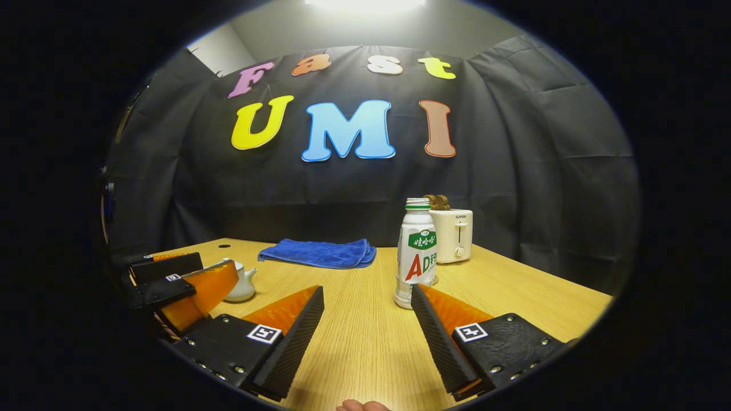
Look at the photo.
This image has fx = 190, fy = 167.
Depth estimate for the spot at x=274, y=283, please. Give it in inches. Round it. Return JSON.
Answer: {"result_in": 13}
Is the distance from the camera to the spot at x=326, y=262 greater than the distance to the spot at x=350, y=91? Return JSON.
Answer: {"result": false}
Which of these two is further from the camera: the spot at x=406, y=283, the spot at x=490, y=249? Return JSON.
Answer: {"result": "spot at x=490, y=249"}
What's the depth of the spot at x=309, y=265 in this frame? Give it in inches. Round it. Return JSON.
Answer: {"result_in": 18}
